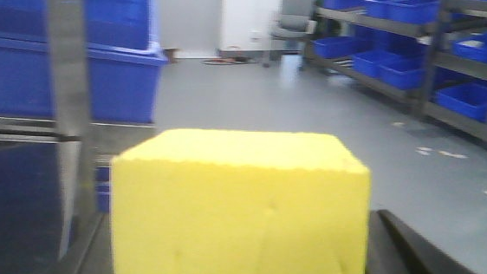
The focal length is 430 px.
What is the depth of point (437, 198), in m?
2.352
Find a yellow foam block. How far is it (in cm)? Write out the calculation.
Location: (239, 217)
Edges: (112, 237), (367, 237)
Size in pixels = 367 - 112 = 255 px
Actual size ~ 4.8 cm
Distance from the camera = focal length * actual size / size in pixels = 430 * 4.8 / 255 = 8.1 cm
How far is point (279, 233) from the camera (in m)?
0.079
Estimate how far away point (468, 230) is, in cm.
206.7
